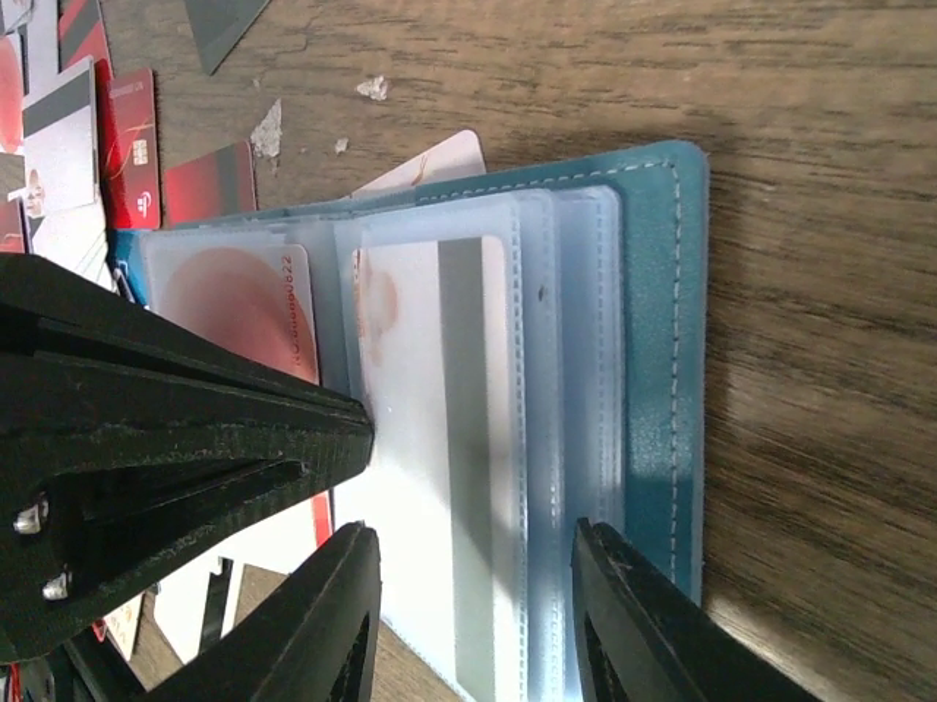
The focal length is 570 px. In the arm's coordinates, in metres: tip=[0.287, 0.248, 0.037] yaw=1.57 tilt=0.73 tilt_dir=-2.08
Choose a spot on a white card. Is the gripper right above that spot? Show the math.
White card: pixel (457, 157)
Where the gripper would land: (494, 545)
Offset right in the picture ~ -0.021 m
Offset up in the picture ~ 0.072 m
Picture right, in the arm's axes = (cos(yaw), sin(yaw)) = (cos(1.57), sin(1.57)) = (0.001, 1.000)
Picture up, in the arm's axes = (-sin(yaw), cos(yaw)) = (-1.000, 0.001)
Move = offset right * picture right + offset up * picture up = -0.021 * (0.001, 1.000) + 0.072 * (-1.000, 0.001) = (-0.072, -0.021) m
Target = tip + move = (0.287, 0.248) + (-0.072, -0.021) = (0.215, 0.227) m
Distance to move = sqrt((-0.072)**2 + (-0.021)**2) = 0.075 m
Lined up (within 0.02 m)? 0.075 >= 0.02, so no
